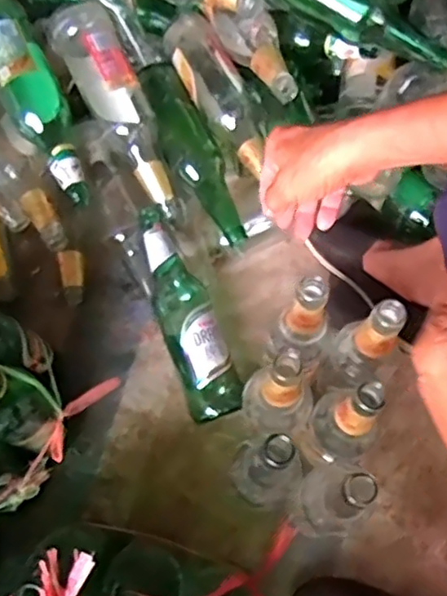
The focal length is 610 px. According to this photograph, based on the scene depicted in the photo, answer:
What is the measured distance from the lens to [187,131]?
0.758m

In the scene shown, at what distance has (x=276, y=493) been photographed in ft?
1.781

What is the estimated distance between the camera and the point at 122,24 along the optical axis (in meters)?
0.795

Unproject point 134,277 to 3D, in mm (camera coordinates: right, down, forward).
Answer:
(-114, -25, 796)

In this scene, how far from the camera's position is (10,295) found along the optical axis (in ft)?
2.468

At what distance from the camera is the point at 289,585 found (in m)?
0.666

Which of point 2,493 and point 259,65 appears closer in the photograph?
point 2,493

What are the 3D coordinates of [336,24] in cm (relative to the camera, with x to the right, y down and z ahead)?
(13.0, -31.1, 70.6)

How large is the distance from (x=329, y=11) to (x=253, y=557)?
0.625 meters

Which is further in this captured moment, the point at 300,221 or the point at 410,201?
the point at 410,201

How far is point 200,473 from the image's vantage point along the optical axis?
0.718 meters

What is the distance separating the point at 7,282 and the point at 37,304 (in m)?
0.044

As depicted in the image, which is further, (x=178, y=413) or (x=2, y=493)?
(x=178, y=413)

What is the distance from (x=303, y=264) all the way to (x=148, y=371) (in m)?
0.246

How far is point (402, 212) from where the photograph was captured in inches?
29.84

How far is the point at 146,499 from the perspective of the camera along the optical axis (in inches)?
27.86

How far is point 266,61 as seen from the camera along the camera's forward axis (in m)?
0.735

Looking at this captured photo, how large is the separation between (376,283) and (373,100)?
0.231m

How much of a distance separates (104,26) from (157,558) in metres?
0.602

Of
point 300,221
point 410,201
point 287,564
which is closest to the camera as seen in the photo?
point 300,221

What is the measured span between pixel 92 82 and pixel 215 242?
0.796 ft

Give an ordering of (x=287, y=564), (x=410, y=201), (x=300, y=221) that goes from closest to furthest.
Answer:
1. (x=300, y=221)
2. (x=287, y=564)
3. (x=410, y=201)

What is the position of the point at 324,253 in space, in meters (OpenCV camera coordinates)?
(0.130, -0.057, 0.786)
